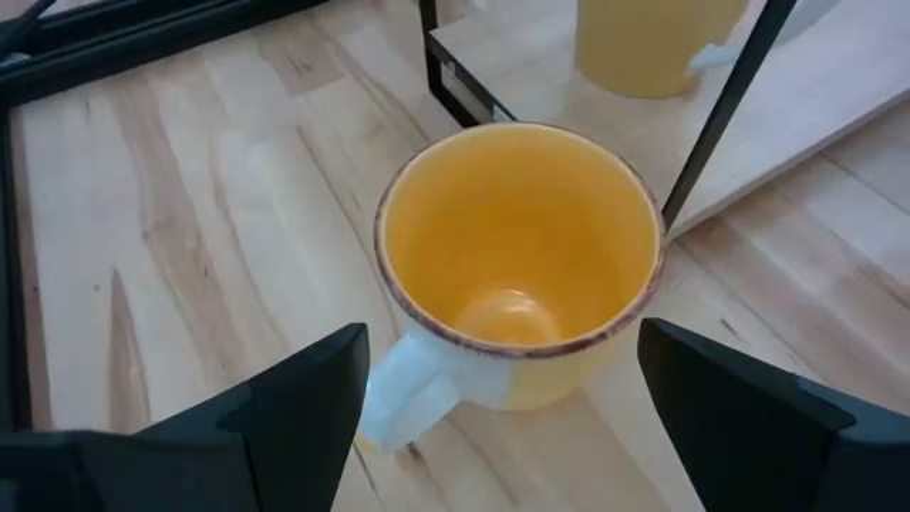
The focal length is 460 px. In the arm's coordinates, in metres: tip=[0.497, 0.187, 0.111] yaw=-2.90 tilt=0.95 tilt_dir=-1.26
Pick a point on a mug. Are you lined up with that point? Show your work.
Mug: pixel (519, 263)
Going straight down, the gripper lands at: (502, 355)
Error right in the picture ≈ 0.010 m
Error up in the picture ≈ 0.065 m
Picture right, in the arm's axes = (cos(yaw), sin(yaw)) = (cos(-2.90), sin(-2.90)) = (-0.971, -0.239)
Picture up, in the arm's axes = (-sin(yaw), cos(yaw)) = (0.239, -0.971)
Move = error right × picture right + error up × picture up = 0.010 × (-0.971, -0.239) + 0.065 × (0.239, -0.971) = (0.006, -0.066) m
Goal = tip + move = (0.497, 0.187) + (0.006, -0.066) = (0.503, 0.121) m
Length of the move = √(0.006² + (-0.066)²) = 0.066 m
Lined up (within 0.02 m)? 0.066 ≥ 0.02, so no
